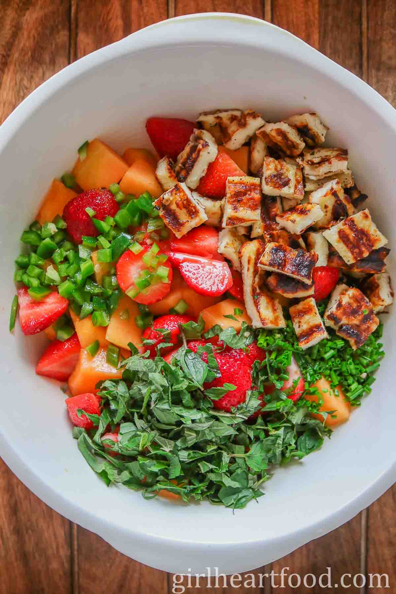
Prompt: Give me the depth of the sliced strawberry seen at (x=203, y=273). Measure in inches. A rough figure will do. Answer in JSON.
Response: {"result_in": 17}

Prompt: Quick check: how far is the cantaloupe chunk seen at (x=99, y=167) from the grilled halloumi cube seen at (x=255, y=293) in inches? A rough figure will do. Answer in JSON.
Response: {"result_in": 5}

Prompt: The cantaloupe chunk seen at (x=99, y=167) — depth in inches? A rough figure will do. Answer in JSON.
Response: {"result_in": 18}

